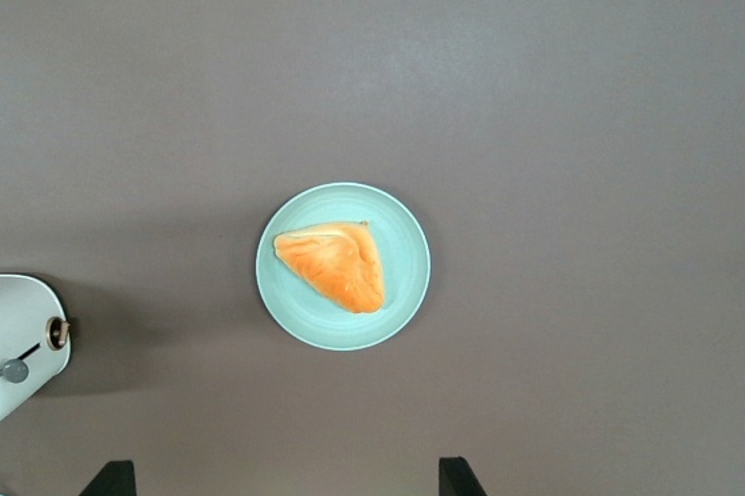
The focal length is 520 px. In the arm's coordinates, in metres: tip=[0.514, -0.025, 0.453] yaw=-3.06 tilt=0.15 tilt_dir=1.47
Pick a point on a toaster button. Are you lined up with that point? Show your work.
Toaster button: pixel (15, 371)
Where the gripper would land: (327, 216)
Offset right in the picture ≈ -0.300 m
Offset up in the picture ≈ -0.122 m
Picture right, in the arm's axes = (cos(yaw), sin(yaw)) = (cos(-3.06), sin(-3.06)) = (-0.997, -0.082)
Picture up, in the arm's axes = (-sin(yaw), cos(yaw)) = (0.082, -0.997)
Move = offset right × picture right + offset up × picture up = -0.300 × (-0.997, -0.082) + (-0.122) × (0.082, -0.997) = (0.289, 0.146) m
Target = tip + move = (0.514, -0.025) + (0.289, 0.146) = (0.803, 0.121) m
Length of the move = √(0.289² + 0.146²) = 0.324 m
Lined up (within 0.02 m)? 0.324 ≥ 0.02, so no
